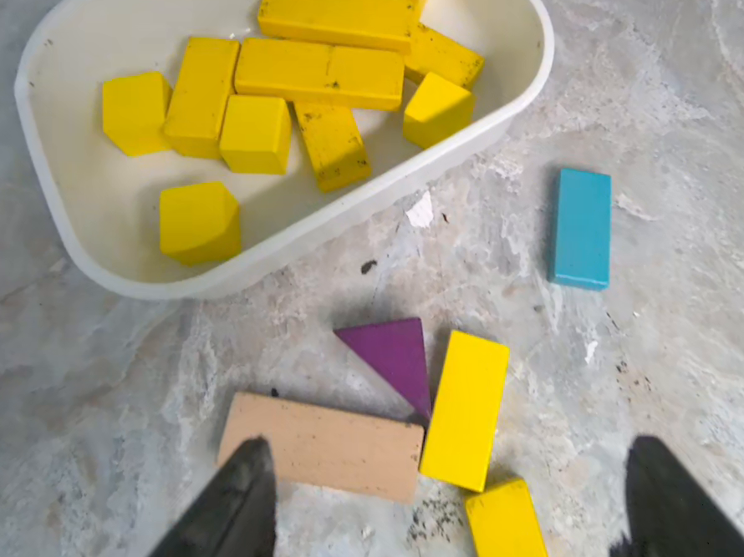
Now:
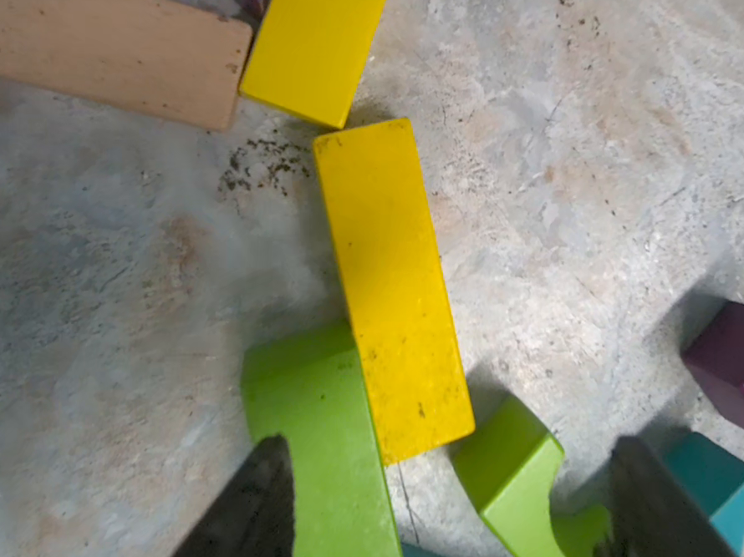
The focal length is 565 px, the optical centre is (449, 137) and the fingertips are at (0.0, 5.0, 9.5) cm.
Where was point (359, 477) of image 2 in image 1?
out of view
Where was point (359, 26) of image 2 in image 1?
[487, 418]
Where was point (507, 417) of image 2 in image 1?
out of view
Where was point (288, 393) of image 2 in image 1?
out of view
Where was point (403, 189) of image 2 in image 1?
[526, 532]
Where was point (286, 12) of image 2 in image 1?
[443, 414]
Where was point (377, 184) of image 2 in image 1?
[508, 530]
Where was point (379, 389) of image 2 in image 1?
out of view
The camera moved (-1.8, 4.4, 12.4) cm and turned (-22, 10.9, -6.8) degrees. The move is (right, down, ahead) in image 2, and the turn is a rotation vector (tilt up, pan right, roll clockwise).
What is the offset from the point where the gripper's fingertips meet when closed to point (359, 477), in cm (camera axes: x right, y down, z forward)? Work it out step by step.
Match in image 1: out of view, so can't triangulate
Estimated depth ~ 14.3 cm
Right of the camera ~ -2.3 cm
Down from the camera ~ 8.1 cm
From the fingertips = (right, down, depth) - fingertips = (-2.3, 8.1, 14.3) - (0.0, 5.0, 9.5) = (-2.3, 3.1, 4.8) cm
Between the fingers? no
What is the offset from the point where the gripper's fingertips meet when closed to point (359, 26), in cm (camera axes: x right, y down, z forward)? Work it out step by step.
Match in image 1: (487, 418)
Lens distortion: small, but non-square pixels can throw off triangulation
Estimated depth ~ 16.3 cm
Right of the camera ~ -2.6 cm
Down from the camera ~ -3.0 cm
From the fingertips = (right, down, depth) - fingertips = (-2.6, -3.0, 16.3) - (0.0, 5.0, 9.5) = (-2.6, -8.0, 6.8) cm
Between the fingers? no
